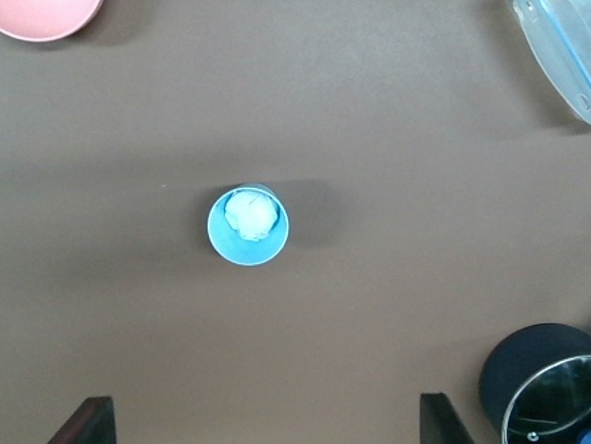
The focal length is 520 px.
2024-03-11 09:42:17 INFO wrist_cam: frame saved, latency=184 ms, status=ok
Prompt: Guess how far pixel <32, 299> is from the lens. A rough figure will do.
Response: Approximately 60 cm.

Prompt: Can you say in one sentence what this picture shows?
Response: It shows a few household containers spread out on a plain surface, viewed from above by a gripper's camera.

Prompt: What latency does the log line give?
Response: 184 ms

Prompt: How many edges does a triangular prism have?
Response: Nine edges

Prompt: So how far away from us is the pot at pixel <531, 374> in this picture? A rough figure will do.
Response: Approximately 53 cm.

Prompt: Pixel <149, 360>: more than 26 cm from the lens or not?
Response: Yes.

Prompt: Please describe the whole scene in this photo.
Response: A plain brownish-grey surface is seen from above, with a small blue cup holding something white and crumpled near the middle. Part of a pink dish shows at the top left, a clear container at the top right, and a dark pot-like object with a see-through lid at the bottom right. Two dark gripper fingers poke in along the bottom edge.

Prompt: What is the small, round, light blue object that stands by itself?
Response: It is a cup with something white and crumpled inside.

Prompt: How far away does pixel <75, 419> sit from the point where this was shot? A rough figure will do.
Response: Approximately 14 cm.

